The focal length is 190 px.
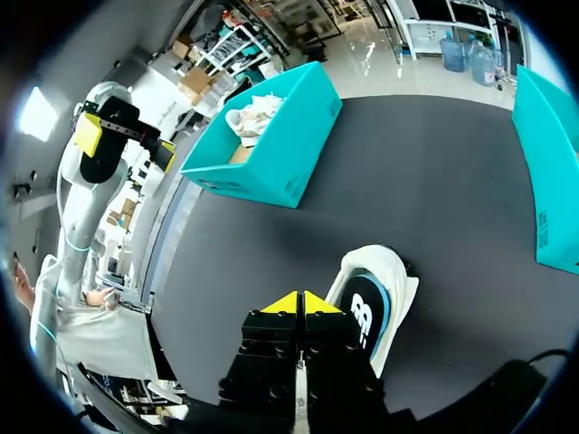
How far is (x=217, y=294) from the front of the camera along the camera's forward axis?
0.385 m

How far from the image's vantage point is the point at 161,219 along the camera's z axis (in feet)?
2.923

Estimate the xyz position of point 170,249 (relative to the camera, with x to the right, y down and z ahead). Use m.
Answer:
(-0.538, 0.108, 0.639)

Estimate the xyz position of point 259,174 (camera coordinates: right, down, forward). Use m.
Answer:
(-0.062, -0.070, 0.264)

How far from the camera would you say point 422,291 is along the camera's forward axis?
0.634ft

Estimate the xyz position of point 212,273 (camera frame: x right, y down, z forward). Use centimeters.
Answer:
(-22.2, 12.6, 42.2)

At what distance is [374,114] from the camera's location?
0.339 metres

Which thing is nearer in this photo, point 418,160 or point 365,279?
point 365,279

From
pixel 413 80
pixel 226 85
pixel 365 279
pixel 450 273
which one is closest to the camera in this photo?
pixel 365 279

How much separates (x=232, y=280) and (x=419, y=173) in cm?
40.5

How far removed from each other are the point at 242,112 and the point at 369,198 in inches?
15.00

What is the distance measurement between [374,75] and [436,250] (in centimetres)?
226.5

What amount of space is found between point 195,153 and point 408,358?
67.8cm

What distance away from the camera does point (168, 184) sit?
107.3cm

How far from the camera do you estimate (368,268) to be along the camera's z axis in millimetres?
150

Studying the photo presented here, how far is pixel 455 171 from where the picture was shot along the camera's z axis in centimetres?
21.4

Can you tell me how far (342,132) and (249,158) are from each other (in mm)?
226

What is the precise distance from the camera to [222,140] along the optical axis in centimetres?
54.5

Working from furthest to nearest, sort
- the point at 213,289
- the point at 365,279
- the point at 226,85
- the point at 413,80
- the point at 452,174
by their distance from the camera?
the point at 226,85 > the point at 413,80 > the point at 213,289 > the point at 452,174 > the point at 365,279

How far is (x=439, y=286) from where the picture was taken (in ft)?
0.602

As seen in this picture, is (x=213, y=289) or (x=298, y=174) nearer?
(x=298, y=174)

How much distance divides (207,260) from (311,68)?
51.6 cm

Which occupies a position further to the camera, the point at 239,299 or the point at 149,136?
the point at 239,299
